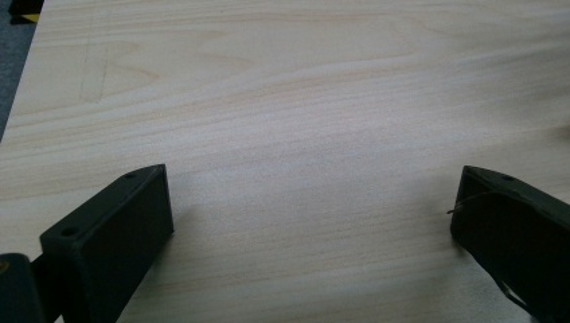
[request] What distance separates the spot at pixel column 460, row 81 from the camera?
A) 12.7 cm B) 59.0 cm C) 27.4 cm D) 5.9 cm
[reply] A
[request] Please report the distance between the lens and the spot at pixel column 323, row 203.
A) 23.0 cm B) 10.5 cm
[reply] B
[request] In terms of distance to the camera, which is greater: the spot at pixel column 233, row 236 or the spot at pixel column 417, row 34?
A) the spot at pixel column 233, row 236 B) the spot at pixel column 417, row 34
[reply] B
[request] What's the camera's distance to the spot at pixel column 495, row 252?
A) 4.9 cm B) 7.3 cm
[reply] B
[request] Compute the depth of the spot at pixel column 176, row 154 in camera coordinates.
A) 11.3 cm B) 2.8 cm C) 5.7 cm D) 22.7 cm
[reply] A
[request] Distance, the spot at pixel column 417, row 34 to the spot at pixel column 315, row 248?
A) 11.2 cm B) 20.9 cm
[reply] A
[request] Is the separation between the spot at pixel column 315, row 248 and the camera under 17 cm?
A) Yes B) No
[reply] A
